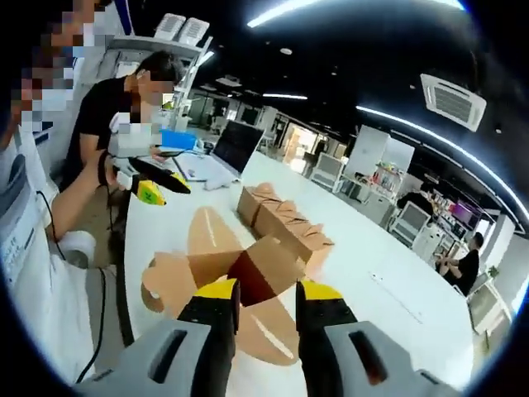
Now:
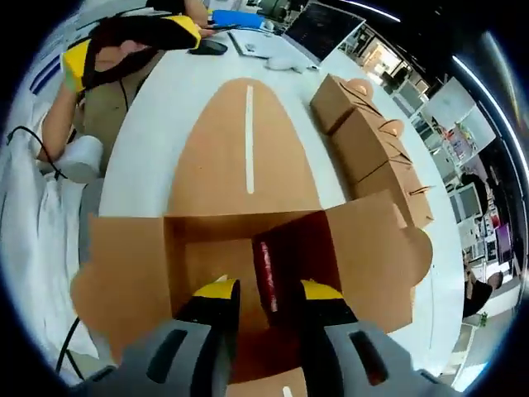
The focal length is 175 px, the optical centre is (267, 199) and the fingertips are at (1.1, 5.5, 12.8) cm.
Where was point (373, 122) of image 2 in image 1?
[272, 208]
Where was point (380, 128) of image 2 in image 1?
[277, 209]
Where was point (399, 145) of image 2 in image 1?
[295, 214]
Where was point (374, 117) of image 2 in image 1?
[275, 204]
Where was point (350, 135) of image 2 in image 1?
[262, 221]
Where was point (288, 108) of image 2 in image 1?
[225, 218]
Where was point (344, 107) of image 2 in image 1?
[255, 206]
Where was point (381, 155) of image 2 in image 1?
[280, 224]
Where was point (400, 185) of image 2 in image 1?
[294, 234]
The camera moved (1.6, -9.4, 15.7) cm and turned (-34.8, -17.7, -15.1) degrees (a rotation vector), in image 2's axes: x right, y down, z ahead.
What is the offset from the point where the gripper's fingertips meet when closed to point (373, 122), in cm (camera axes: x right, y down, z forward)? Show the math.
Match in image 1: (272, 208)
Lens distortion: too large to triangulate
Estimated depth ≈ 20.2 cm
Right of the camera ≈ 15.4 cm
Down from the camera ≈ -11.2 cm
From the fingertips = (right, down, depth) − fingertips = (15.4, -11.2, 20.2) − (1.1, 5.5, 12.8) = (14.3, -16.7, 7.4) cm
Between the fingers? no
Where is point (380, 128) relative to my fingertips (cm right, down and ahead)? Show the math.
Match in image 1: (277, 209)
Lens distortion: too large to triangulate
Estimated depth ≈ 19.1 cm
Right of the camera ≈ 15.8 cm
Down from the camera ≈ -9.9 cm
From the fingertips = (right, down, depth) − fingertips = (15.8, -9.9, 19.1) − (1.1, 5.5, 12.8) = (14.7, -15.4, 6.3) cm
Between the fingers? no
